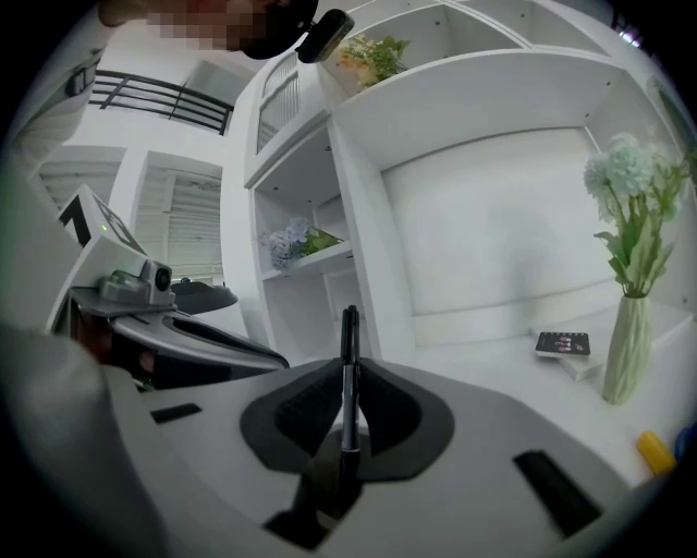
What's the camera's distance to point <236, 153> (inches)? Answer: 40.2 inches.
How far away from the viewer does point <456, 350> sit (inches)? Answer: 12.8 inches.
Tell me the distance between point <471, 244> and point <260, 361>. Measure in inches. Answer: 17.7 inches.
camera to point <248, 184> distance pls
Measure in inches. Answer: 14.3 inches.
Checking: how far is point <387, 140> from my camera right now (inches)? Answer: 12.2 inches.
I'm trying to tell which is farther from the camera, point <260, 361> or point <222, 313>. Answer: Point <222, 313>.
distance camera point <471, 244>
Measure in inches. Answer: 13.5 inches.
